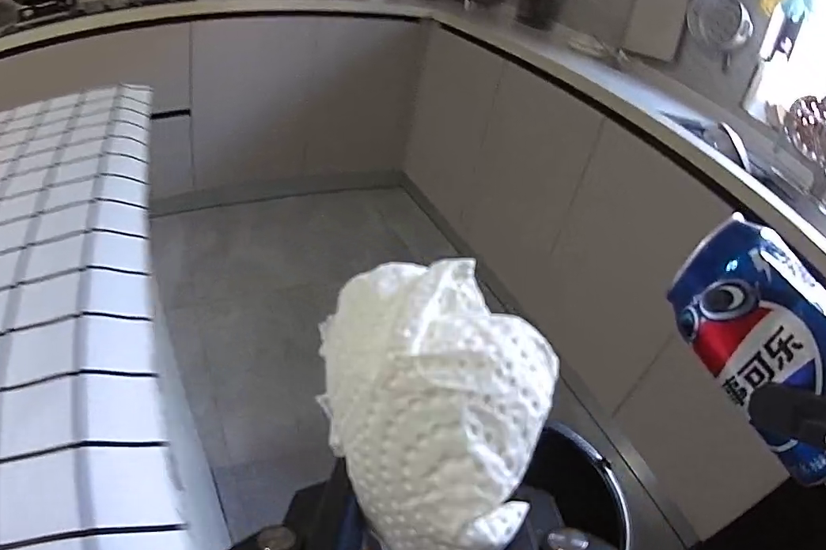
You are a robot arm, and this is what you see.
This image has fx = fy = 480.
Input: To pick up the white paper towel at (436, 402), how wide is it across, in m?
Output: 0.045 m.
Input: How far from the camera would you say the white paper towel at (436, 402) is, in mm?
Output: 81 mm.
